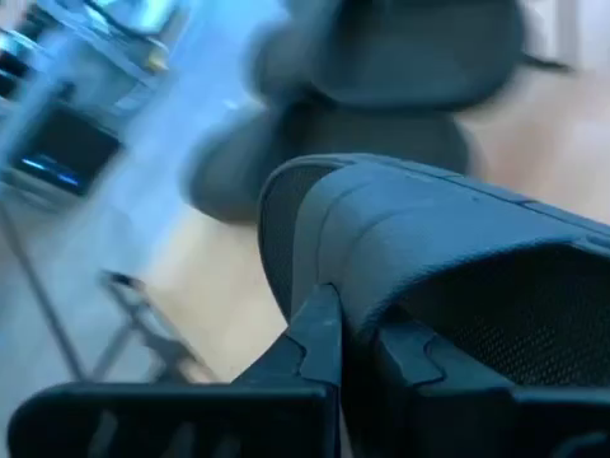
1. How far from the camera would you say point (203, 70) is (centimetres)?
Somewhere near 258.7 centimetres.
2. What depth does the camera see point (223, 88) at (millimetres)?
Roughly 2381 millimetres.
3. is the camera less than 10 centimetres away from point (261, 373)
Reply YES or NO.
YES
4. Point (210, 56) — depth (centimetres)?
Close to 262.2 centimetres.
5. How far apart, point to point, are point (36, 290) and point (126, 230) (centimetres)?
~90.4 centimetres
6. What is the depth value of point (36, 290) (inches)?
Roughly 104.4 inches.
